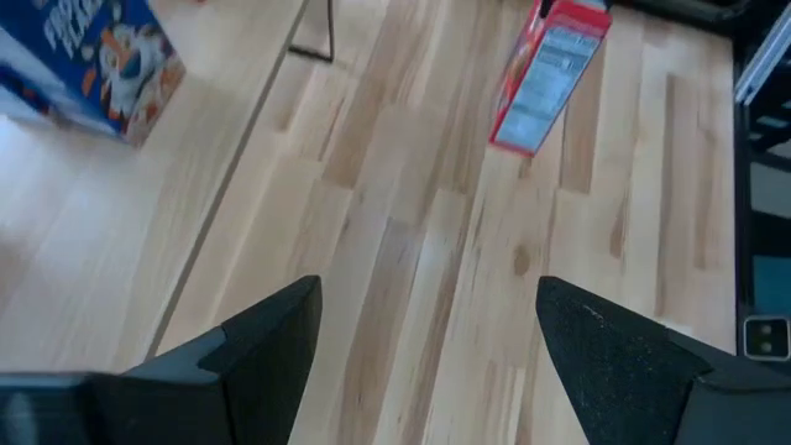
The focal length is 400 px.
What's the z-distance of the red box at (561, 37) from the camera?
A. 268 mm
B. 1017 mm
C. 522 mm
A

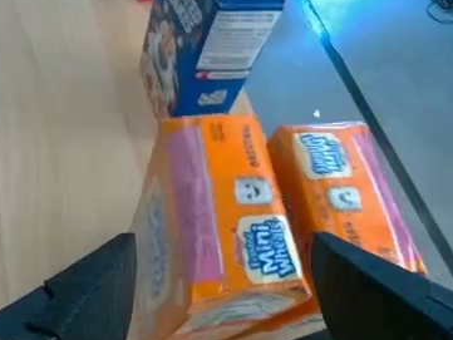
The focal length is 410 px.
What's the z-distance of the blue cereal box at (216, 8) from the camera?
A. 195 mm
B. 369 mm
A

